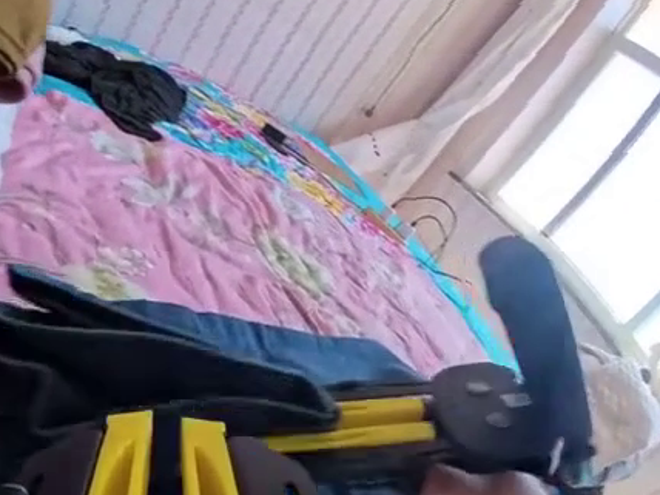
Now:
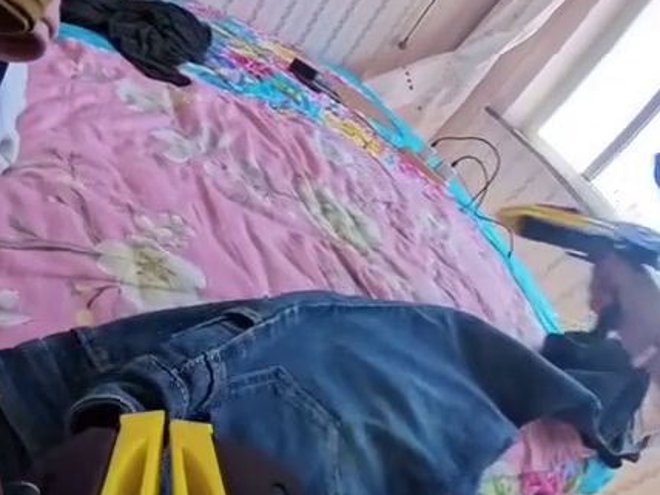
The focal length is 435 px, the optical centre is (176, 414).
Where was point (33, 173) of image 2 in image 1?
[11, 203]
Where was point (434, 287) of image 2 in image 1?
[384, 330]
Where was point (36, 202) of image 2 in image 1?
[11, 228]
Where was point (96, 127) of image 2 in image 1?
[72, 170]
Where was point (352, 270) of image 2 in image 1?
[302, 310]
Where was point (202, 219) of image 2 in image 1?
[161, 255]
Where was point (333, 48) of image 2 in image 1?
[305, 115]
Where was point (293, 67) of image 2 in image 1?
[264, 131]
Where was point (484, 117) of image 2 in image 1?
[447, 181]
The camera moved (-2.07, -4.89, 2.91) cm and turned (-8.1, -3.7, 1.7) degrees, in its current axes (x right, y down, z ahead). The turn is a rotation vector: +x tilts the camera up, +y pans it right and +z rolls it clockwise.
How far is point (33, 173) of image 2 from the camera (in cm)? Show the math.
Same point in image 1: (11, 203)
Lens distortion: too large to triangulate
Estimated depth ≈ 35.9 cm
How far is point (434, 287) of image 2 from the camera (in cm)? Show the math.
Same point in image 1: (384, 330)
Lens distortion: too large to triangulate
Estimated depth ≈ 60.2 cm
